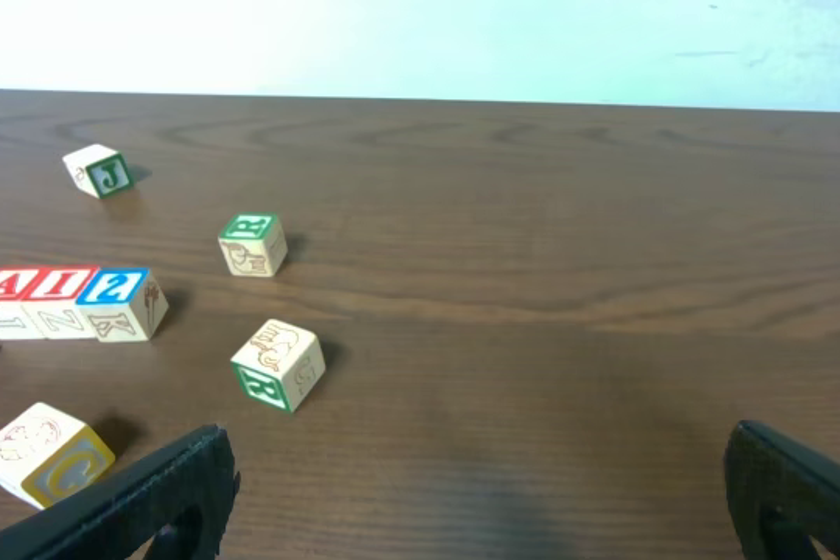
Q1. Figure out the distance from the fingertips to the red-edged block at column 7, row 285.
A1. About 317 millimeters.

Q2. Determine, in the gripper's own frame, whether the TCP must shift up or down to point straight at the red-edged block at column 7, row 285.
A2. Down.

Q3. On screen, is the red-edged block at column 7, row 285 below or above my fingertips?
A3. Above.

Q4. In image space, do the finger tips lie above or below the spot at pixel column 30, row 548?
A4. Above.

